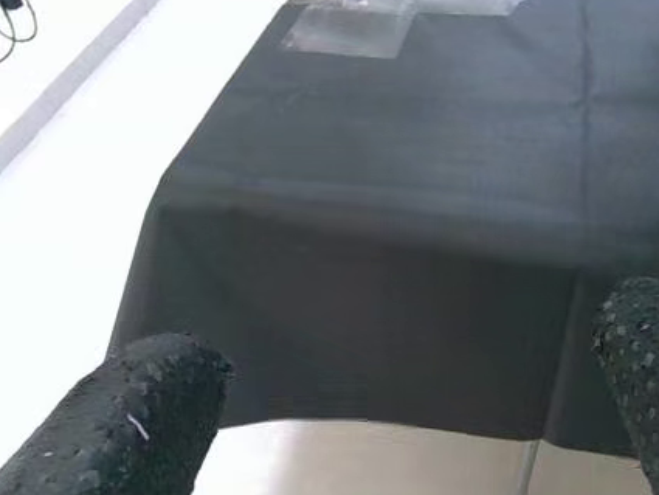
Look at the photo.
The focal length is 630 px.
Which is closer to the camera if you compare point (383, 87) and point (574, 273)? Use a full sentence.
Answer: Point (383, 87) and point (574, 273) differ in depth, and the closer of them is point (574, 273).
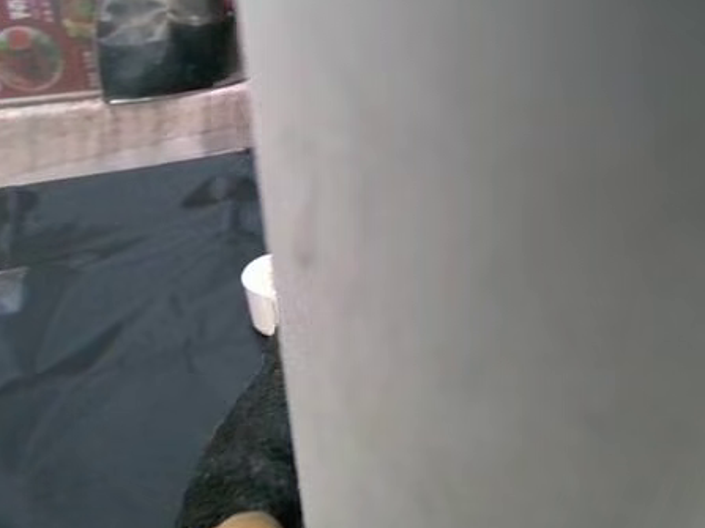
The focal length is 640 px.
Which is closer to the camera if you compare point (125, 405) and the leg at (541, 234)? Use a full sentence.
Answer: Point (125, 405) and the leg at (541, 234) differ in depth, and the closer of them is the leg at (541, 234).
